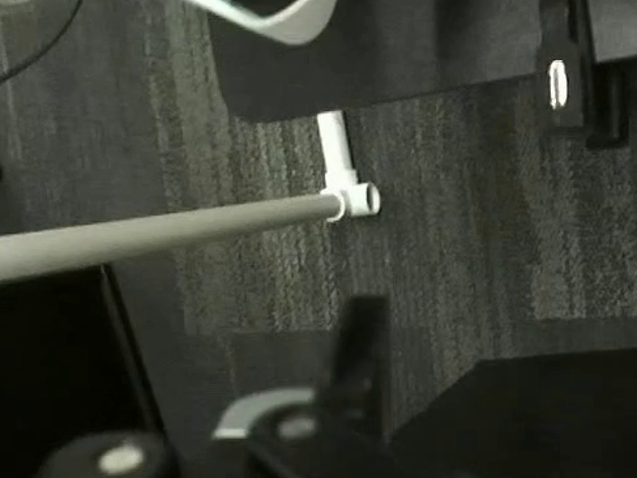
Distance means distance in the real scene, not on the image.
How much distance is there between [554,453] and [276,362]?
63.3 cm

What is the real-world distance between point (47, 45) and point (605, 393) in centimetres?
96.8

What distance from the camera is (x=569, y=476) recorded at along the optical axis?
0.728m

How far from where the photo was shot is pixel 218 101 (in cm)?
136.9

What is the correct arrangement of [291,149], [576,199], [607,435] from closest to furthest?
1. [607,435]
2. [576,199]
3. [291,149]

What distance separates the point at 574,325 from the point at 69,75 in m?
0.816

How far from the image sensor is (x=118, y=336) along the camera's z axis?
1456 millimetres

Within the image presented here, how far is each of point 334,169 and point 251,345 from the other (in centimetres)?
29.7

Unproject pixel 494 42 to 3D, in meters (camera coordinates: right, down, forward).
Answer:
(0.080, -0.089, 0.431)

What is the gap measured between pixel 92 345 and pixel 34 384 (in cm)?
13.1

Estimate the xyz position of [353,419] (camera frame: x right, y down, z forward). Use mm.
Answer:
(5, 23, 123)

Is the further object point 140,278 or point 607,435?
point 140,278

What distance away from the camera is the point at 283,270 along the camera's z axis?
53.16 inches

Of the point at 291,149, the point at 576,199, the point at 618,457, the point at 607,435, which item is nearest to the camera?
the point at 618,457

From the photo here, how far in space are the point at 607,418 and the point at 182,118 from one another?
30.65 inches

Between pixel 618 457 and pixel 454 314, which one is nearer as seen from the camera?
pixel 618 457

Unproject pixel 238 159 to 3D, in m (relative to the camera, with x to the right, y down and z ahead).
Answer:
(-0.106, -0.108, 1.365)

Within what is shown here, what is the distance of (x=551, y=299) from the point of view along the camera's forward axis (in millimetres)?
1182

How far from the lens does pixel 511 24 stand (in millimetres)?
426

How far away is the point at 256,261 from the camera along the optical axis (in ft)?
4.487

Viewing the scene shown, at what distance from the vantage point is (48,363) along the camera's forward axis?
1.323m

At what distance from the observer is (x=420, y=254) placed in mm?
1257

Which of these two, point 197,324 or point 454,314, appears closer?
point 454,314
